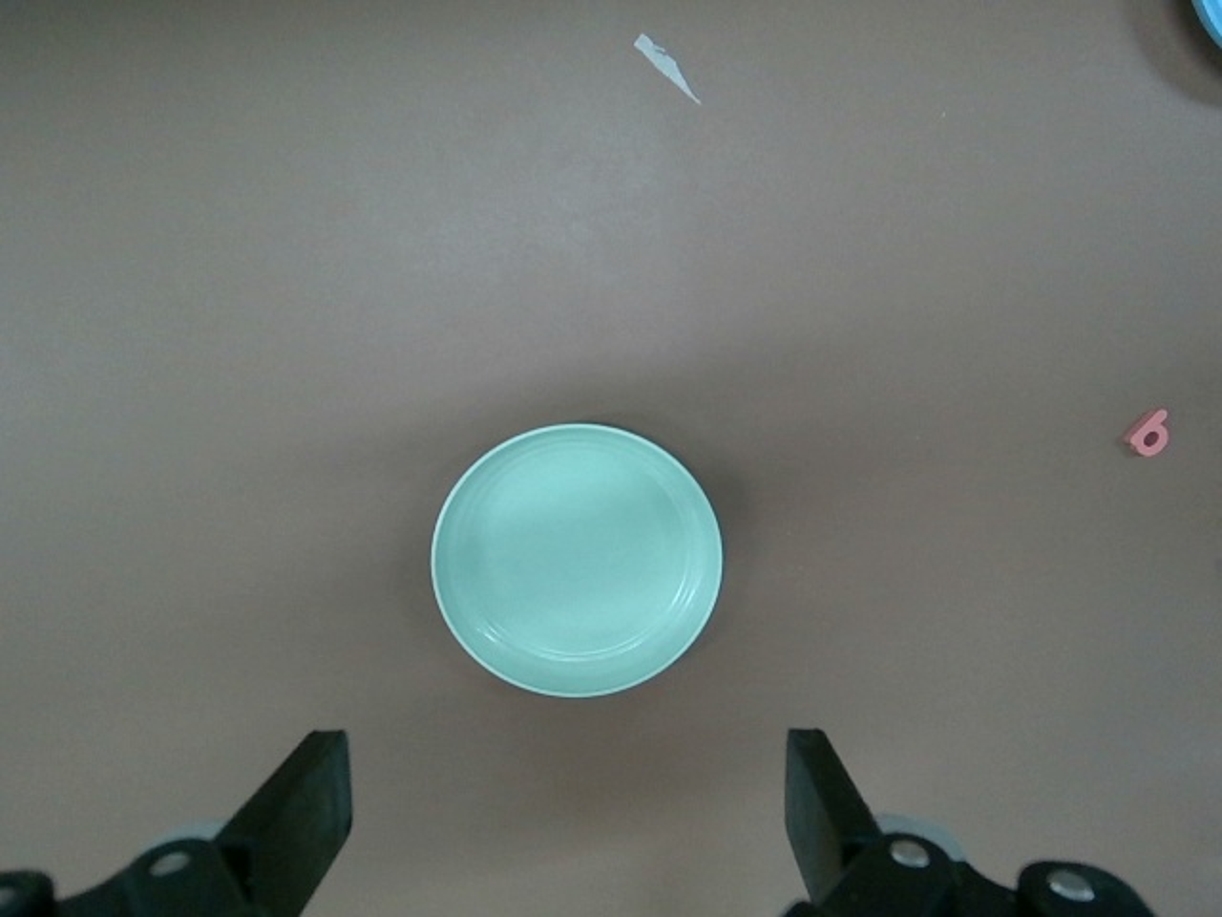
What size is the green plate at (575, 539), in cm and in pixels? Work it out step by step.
Actual size ≈ 19.7 cm
Opposite edges: (432, 560), (720, 560)
Size in pixels = 720 - 432 = 288 px
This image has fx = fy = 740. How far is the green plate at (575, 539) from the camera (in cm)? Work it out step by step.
Depth = focal length * actual size / size in pixels = 740 * 19.7 / 288 = 50.6 cm
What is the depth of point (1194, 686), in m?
0.59
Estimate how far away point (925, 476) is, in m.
0.53
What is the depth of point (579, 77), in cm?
45.8
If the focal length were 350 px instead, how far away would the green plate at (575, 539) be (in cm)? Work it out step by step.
Depth = focal length * actual size / size in pixels = 350 * 19.7 / 288 = 23.9 cm
